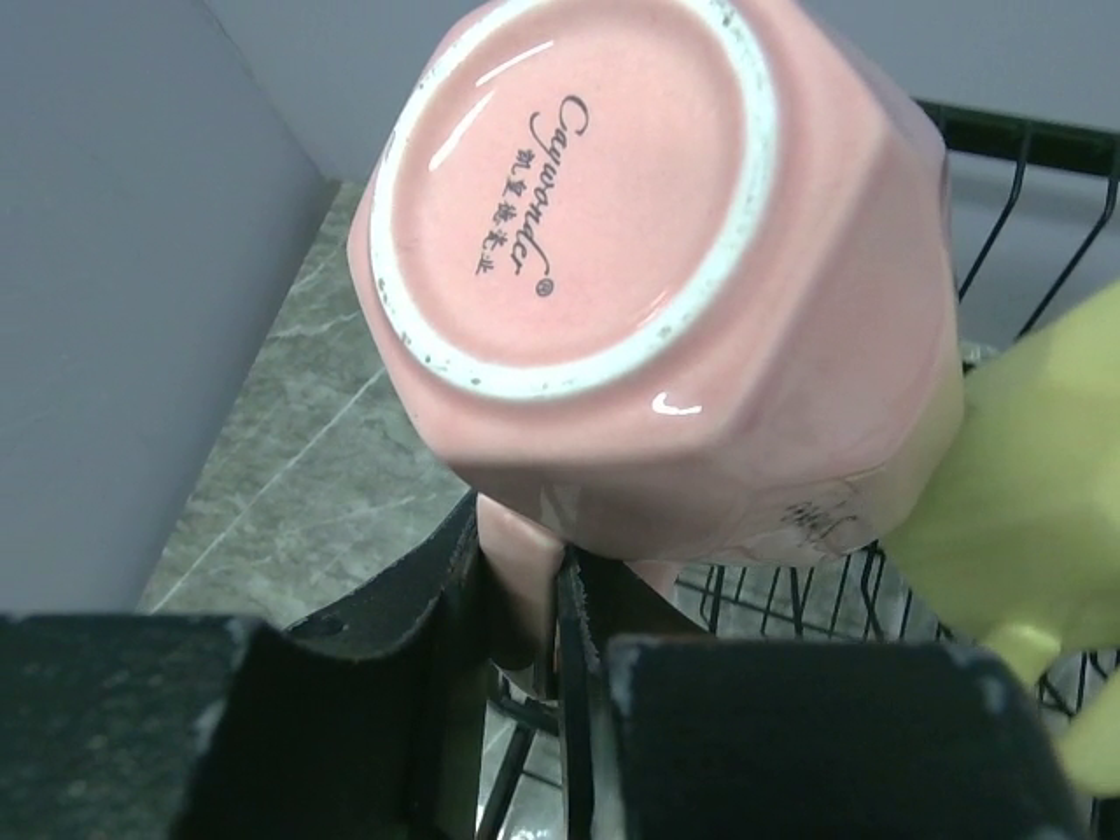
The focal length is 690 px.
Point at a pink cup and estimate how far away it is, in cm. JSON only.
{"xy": [651, 266], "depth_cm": 7.4}
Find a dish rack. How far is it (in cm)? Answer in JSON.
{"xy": [858, 599], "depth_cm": 39.6}
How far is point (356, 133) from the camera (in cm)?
46.6
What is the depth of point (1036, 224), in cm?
31.9
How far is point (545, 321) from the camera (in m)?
0.076
